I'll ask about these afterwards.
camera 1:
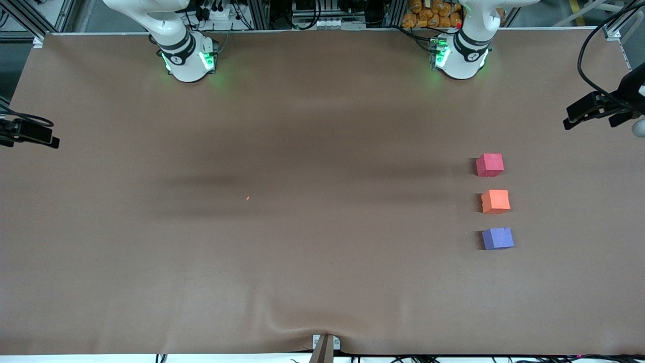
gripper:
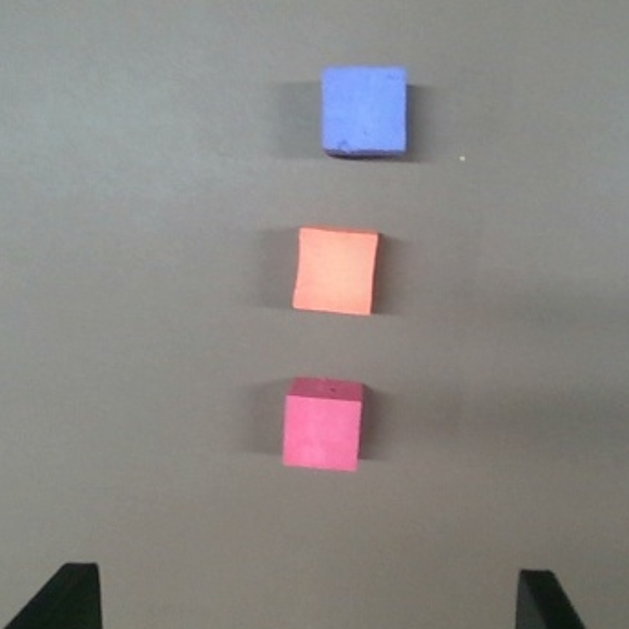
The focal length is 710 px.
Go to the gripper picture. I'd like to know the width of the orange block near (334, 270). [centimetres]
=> 5.9 cm
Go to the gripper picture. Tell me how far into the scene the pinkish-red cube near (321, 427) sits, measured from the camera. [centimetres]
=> 56.4 cm
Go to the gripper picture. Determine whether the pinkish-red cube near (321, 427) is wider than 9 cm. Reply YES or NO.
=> NO
